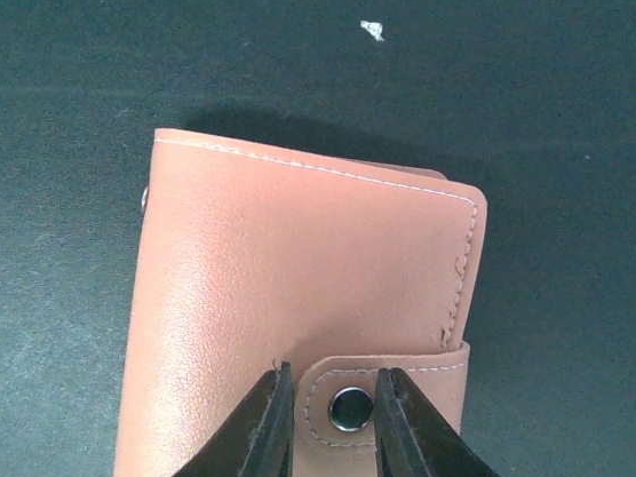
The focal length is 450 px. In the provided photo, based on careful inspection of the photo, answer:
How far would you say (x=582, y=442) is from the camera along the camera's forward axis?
126 millimetres

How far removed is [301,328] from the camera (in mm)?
100

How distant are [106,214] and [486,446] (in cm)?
12.0

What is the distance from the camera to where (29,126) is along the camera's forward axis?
0.362ft

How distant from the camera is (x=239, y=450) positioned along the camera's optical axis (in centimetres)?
6.1

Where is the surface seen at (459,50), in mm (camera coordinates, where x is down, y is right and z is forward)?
(-49, 37, 116)

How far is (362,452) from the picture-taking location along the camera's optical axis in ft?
0.321

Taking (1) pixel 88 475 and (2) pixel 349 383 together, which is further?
(1) pixel 88 475

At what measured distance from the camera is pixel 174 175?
0.098 meters

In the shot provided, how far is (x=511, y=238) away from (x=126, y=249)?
10.2 cm

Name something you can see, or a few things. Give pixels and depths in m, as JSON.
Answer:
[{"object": "wallet", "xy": [287, 259], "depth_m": 0.099}, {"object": "snap", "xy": [350, 410], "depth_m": 0.096}]

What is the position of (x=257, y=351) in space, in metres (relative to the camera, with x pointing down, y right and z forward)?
(0.025, -0.013, 0.100)

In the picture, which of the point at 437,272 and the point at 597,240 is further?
the point at 597,240

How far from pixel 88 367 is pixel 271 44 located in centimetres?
9.5

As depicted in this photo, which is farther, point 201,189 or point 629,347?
point 629,347

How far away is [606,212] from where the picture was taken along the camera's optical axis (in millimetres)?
122

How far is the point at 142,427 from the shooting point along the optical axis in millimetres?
102

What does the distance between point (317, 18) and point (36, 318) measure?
0.105m
